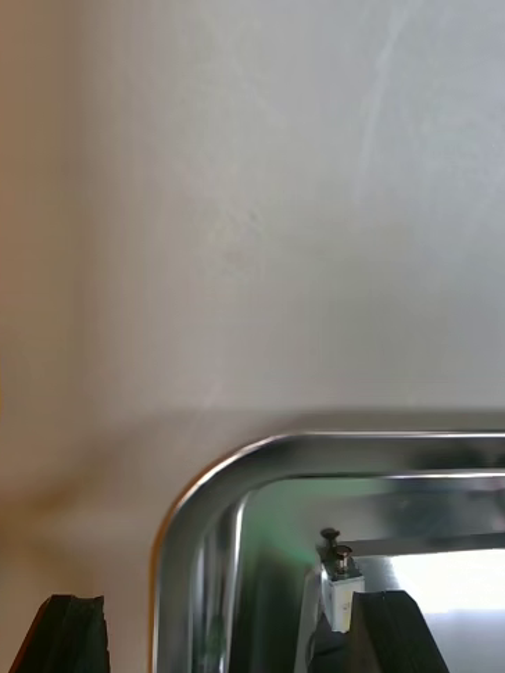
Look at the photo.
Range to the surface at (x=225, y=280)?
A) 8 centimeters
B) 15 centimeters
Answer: B
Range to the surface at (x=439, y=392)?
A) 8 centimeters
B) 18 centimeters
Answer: B
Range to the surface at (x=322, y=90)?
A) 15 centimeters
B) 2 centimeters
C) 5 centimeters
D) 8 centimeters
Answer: A
